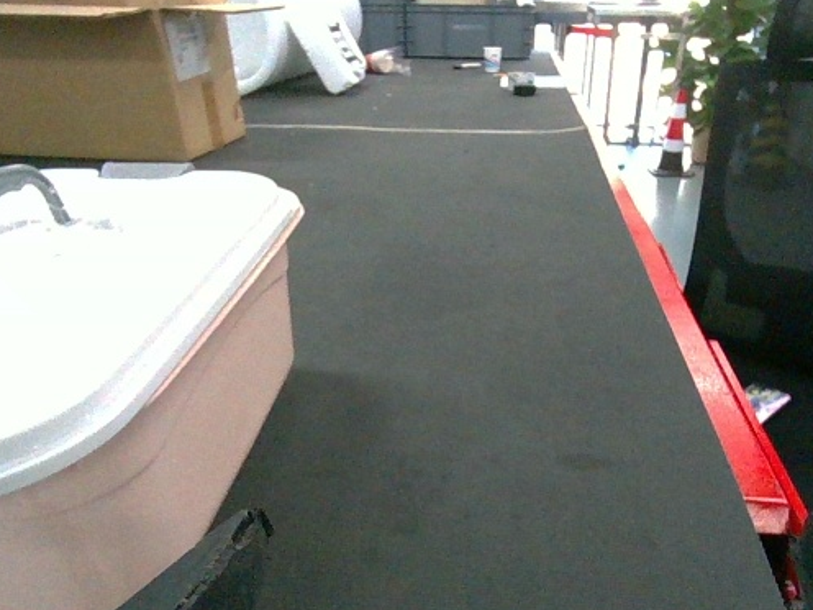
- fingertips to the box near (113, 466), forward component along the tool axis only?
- 0.139 meters or so.
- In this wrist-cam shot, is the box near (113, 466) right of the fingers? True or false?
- false
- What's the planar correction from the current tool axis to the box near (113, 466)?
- The gripper should go 0.158 meters to the left and 0.097 meters down.
